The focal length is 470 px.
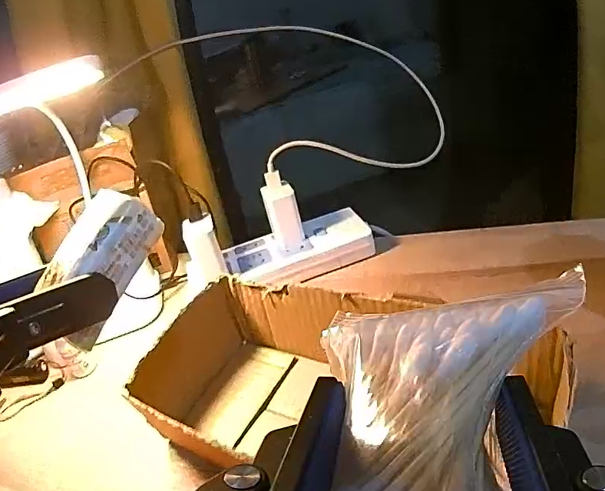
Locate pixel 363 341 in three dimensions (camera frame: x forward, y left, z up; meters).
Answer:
(0.121, -0.015, -0.025)

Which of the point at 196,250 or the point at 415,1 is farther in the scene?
the point at 415,1

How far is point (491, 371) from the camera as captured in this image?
101mm

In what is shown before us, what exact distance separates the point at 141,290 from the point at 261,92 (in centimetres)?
42.7

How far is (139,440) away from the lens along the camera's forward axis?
33.3cm

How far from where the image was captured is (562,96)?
0.823m

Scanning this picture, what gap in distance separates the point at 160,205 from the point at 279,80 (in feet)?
1.157

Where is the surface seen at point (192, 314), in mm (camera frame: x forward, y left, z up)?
(347, 84, -50)

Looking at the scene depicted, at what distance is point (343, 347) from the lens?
0.407 ft

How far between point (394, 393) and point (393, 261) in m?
0.356

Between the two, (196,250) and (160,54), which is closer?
(196,250)

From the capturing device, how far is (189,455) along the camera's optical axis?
1.020 feet

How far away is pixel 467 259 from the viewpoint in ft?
1.402

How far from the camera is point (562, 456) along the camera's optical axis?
73 millimetres

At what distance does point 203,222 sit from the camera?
0.435m

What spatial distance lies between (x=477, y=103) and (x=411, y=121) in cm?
14.3

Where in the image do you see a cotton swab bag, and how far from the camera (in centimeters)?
(434, 421), 9.9 centimeters

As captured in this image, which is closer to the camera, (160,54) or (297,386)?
(297,386)
